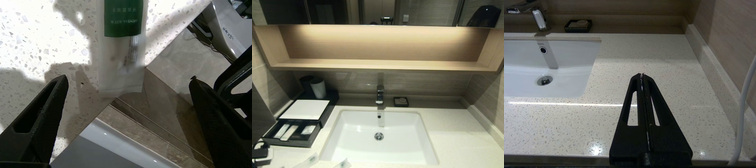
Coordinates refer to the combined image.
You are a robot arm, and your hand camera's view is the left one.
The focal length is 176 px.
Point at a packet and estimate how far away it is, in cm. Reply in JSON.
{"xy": [121, 54], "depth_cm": 13.6}
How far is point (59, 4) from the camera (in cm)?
12.4
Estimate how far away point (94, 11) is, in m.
0.127
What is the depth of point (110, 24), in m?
0.119
